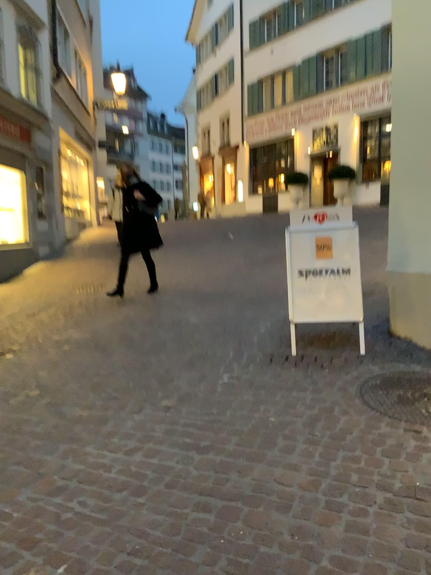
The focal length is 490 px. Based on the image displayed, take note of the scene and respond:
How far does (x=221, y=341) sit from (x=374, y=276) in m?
1.36

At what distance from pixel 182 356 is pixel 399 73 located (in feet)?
8.86

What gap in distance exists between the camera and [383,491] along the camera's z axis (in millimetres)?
1983

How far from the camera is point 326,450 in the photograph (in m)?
2.31

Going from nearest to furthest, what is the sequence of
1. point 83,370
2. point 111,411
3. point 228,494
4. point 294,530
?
point 294,530, point 228,494, point 111,411, point 83,370

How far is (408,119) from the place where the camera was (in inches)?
144

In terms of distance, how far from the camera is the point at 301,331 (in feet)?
12.8

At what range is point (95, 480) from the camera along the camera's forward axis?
2.22 metres

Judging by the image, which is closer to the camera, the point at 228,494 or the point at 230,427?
the point at 228,494

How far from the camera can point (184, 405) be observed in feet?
9.69

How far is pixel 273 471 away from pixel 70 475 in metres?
0.94

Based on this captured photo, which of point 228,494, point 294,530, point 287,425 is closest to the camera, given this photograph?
point 294,530

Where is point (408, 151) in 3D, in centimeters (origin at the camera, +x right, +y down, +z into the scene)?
(147, -104, 369)

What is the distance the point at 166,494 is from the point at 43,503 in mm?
535

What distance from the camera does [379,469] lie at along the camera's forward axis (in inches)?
84.3

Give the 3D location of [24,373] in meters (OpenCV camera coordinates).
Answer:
(-1.46, 0.65, 3.71)

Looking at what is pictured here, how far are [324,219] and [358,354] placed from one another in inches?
41.1

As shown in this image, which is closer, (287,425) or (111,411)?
(287,425)

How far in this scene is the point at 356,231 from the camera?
147 inches

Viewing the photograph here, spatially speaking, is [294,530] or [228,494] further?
[228,494]

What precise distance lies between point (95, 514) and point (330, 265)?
2434 mm

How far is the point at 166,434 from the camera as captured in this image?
259 cm

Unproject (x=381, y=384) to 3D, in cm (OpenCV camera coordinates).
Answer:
(103, 60, 302)
